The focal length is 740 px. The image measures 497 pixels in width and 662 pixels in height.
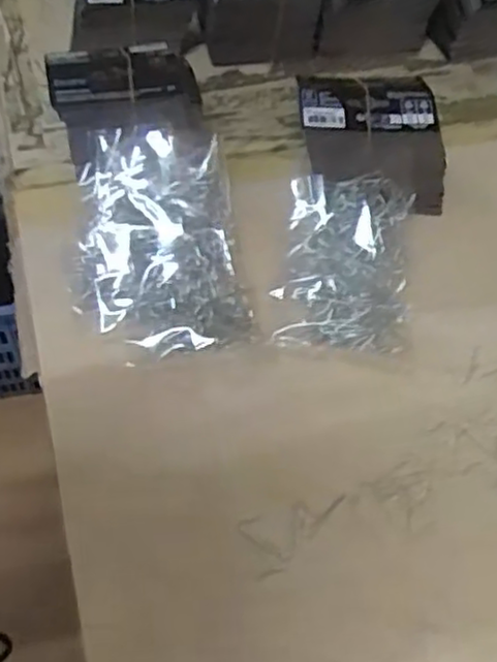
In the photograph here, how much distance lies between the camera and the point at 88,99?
1.707 feet

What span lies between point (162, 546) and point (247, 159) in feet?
1.09

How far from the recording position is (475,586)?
1.309 feet

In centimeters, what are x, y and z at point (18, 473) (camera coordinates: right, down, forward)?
(-36.6, 22.6, 115.8)

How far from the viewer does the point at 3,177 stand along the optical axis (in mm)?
589

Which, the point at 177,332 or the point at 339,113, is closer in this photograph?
the point at 177,332

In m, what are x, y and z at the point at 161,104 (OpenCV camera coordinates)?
(-0.063, -0.164, 0.530)

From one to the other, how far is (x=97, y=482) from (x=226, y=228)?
20.4 cm

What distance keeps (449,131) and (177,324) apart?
316 millimetres

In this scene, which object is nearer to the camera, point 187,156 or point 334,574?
point 334,574

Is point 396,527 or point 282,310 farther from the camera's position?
point 282,310

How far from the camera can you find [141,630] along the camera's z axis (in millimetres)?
374

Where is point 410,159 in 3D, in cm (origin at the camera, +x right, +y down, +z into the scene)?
(11.6, -12.3, 53.1)

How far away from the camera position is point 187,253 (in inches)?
19.33

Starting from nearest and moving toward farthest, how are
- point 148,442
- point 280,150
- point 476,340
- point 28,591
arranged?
1. point 148,442
2. point 476,340
3. point 280,150
4. point 28,591

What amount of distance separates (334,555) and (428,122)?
30.9 cm

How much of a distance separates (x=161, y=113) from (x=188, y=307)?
152 millimetres

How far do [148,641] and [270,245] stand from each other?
0.918 ft

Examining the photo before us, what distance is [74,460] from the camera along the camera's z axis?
42.5 centimetres

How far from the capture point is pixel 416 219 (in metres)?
0.56

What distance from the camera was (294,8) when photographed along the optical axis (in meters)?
0.64

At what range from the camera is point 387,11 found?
2.176 feet

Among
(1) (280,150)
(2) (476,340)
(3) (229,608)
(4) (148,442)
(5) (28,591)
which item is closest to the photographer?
(3) (229,608)
